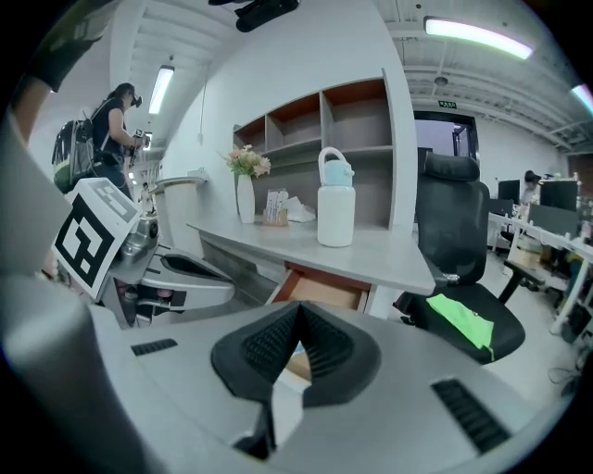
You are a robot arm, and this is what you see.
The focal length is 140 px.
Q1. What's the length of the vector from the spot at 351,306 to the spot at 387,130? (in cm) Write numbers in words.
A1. Sixty-four centimetres.

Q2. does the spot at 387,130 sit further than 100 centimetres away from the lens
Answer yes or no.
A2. No.

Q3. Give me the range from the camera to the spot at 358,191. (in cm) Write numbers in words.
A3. Fifty-seven centimetres.

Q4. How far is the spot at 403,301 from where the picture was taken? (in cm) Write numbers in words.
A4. Forty-nine centimetres.

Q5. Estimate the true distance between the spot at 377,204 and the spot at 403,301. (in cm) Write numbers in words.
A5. Forty-four centimetres.

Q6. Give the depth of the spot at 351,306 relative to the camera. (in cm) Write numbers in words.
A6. Twenty-nine centimetres.

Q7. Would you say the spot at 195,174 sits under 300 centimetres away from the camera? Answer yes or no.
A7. Yes.

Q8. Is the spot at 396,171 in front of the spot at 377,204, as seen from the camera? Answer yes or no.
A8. Yes.

